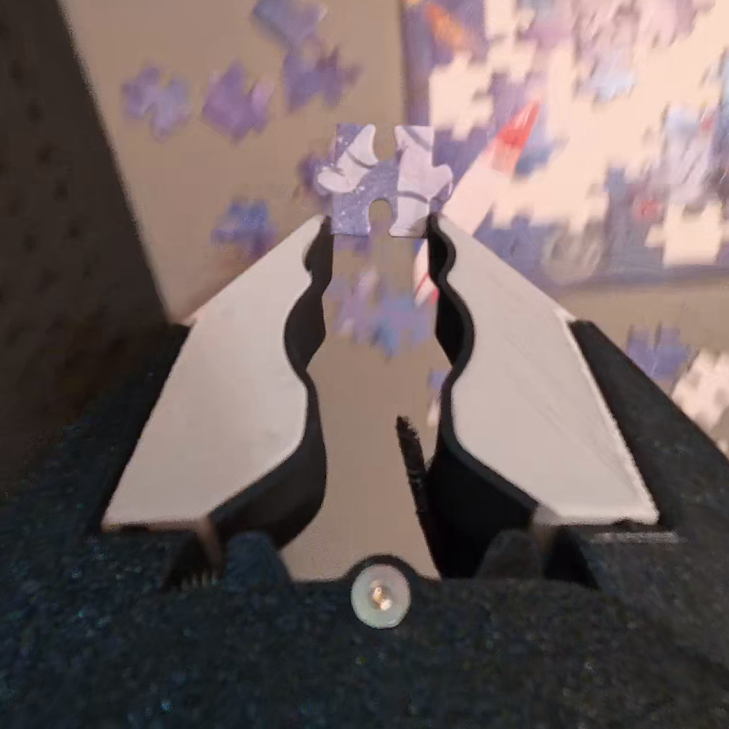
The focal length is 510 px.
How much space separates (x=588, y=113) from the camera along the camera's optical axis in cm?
24.8

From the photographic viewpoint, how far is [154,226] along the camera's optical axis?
0.927ft

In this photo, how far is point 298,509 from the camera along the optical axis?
79 millimetres

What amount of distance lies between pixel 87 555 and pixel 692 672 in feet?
0.209

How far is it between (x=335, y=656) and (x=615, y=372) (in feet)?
0.193

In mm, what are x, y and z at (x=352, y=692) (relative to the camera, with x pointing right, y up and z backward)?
(-1, -28, -51)

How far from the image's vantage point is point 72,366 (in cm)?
28.4

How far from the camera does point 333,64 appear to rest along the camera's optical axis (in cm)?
24.9

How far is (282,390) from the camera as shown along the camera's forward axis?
0.083 meters

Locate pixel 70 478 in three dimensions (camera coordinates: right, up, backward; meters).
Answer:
(-0.039, -0.014, -0.073)

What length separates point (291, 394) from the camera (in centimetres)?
8.2

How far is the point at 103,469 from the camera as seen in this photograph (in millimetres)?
74

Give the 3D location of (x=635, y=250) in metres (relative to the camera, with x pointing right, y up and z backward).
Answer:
(0.151, 0.064, -0.268)

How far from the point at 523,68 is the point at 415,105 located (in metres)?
0.061

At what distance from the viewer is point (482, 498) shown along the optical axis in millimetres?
74
